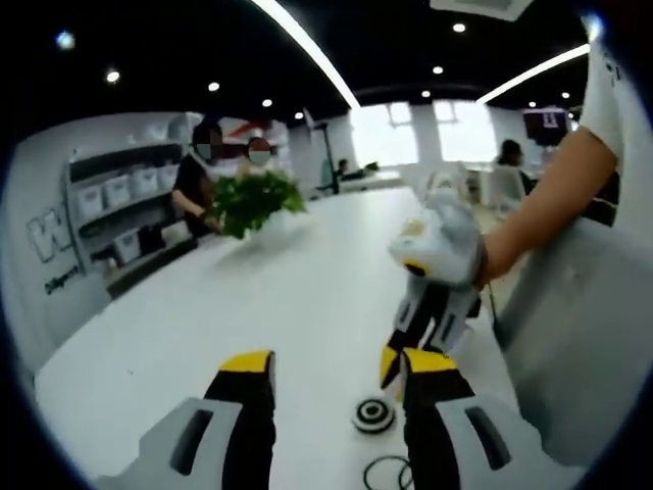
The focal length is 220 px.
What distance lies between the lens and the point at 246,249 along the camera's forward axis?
826 mm

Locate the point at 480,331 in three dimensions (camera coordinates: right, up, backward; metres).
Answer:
(0.211, -0.116, -0.245)

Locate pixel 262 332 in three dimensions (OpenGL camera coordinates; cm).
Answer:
(-12.1, -13.9, -34.0)

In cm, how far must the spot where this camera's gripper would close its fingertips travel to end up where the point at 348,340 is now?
19.4

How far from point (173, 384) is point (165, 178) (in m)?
2.25

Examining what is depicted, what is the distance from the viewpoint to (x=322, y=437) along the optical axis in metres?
0.16

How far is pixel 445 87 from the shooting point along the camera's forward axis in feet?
10.10

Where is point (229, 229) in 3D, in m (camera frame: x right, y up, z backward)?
(-0.374, 0.078, -0.714)

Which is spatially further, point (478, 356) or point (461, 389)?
point (478, 356)

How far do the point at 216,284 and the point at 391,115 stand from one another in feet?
16.73

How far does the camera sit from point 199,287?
0.55m

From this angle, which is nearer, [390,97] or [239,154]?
[239,154]

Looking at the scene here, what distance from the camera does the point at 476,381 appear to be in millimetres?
175

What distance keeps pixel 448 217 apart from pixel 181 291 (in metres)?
0.70

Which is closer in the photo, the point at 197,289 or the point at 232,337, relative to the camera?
the point at 232,337

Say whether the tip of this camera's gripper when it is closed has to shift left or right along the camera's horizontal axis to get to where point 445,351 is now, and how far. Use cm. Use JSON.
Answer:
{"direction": "right", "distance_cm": 9.7}

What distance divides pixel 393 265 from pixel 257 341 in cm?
33.3

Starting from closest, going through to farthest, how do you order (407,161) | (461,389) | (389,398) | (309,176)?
(461,389) < (389,398) < (407,161) < (309,176)

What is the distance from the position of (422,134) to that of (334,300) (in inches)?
198.59

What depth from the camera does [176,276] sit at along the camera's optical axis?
0.69 m

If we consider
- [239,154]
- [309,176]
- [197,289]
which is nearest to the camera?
[197,289]

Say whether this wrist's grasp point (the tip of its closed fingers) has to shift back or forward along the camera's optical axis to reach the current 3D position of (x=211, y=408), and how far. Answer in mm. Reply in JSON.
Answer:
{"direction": "back", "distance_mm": 63}

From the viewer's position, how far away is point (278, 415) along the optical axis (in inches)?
7.40

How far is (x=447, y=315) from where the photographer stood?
0.573 ft

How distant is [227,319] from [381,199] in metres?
1.17

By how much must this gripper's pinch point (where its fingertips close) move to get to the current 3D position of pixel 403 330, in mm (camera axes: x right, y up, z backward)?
(71, -25, -95)

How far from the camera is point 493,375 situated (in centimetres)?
17.2
